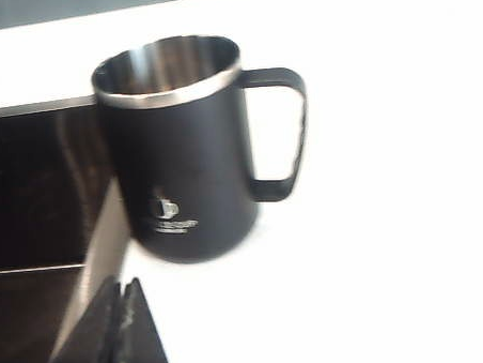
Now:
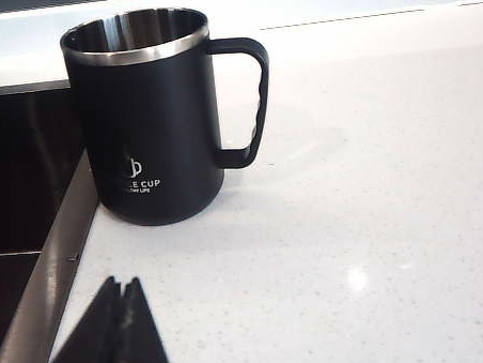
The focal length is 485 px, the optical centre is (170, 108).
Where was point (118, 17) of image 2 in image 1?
[147, 47]
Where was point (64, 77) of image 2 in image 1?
[92, 93]
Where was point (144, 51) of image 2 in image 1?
[177, 93]
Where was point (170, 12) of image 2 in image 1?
[201, 40]
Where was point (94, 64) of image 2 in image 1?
[125, 107]
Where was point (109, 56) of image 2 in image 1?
[140, 99]
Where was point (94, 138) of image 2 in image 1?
[125, 178]
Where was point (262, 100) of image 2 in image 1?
[302, 133]
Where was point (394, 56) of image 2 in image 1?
[438, 59]
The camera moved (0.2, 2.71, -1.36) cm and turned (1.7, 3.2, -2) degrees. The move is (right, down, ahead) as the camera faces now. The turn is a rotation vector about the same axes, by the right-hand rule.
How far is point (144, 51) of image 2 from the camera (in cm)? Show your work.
Same point in image 1: (177, 93)
Lens distortion: small
Corrected for the turn = (177, 93) rotated by (-1.7, -3.2, 2) degrees = (150, 107)
Parallax in y = 107 - 51 = 56 px
Pixels from centre = 107 - 108 = -1 px
Depth = (focal length · move down - pixels from centre · move ahead) / parallax = (485 · 2.71 - (-1) · (-1.36)) / 56 = (1314.35 - 1.36) / 56 = 1312.99 / 56 = 23.4 cm
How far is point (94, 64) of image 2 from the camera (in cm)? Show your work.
Same point in image 1: (125, 107)
Lens distortion: small
Corrected for the turn = (125, 107) rotated by (-1.7, -3.2, 2) degrees = (97, 119)
Parallax in y = 119 - 64 = 55 px
Pixels from centre = 119 - 108 = 11 px
Depth = (focal length · move down - pixels from centre · move ahead) / parallax = (485 · 2.71 - 11 · (-1.36)) / 55 = (1314.35 - (-14.96)) / 55 = 1329.31 / 55 = 24.2 cm
